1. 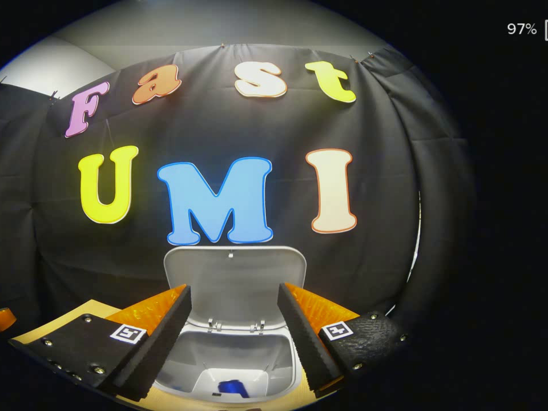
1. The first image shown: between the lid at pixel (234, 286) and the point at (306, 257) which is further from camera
The point at (306, 257)
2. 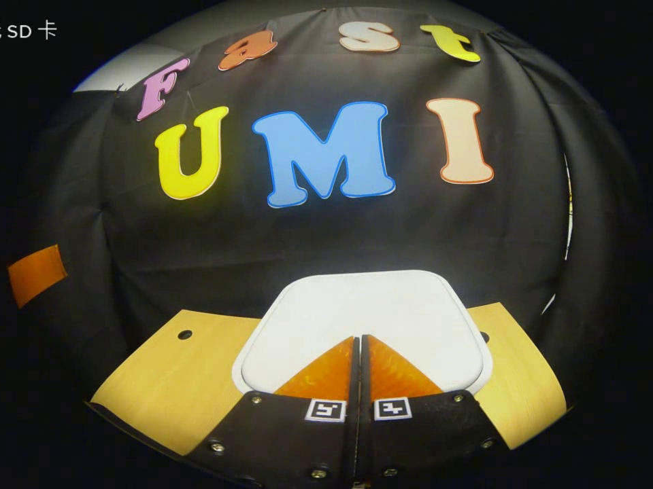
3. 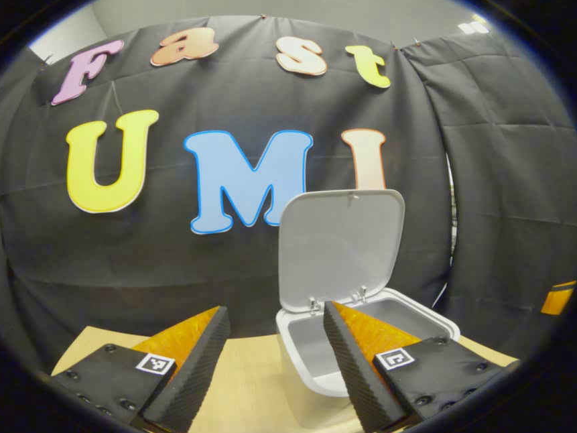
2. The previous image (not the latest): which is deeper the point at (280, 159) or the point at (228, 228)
The point at (228, 228)
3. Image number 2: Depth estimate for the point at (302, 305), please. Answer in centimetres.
23.0 cm
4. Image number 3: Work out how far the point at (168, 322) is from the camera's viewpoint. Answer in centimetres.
58.4 cm
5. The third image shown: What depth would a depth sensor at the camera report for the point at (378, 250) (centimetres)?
33.6 cm
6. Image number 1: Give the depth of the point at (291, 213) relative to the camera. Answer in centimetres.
53.7 cm
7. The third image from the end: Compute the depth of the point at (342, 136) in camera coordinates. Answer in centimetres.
55.1 cm
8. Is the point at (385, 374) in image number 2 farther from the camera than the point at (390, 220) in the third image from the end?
No
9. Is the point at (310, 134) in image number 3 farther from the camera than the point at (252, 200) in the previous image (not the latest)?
Yes
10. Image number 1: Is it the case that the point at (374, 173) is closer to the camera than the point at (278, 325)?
No
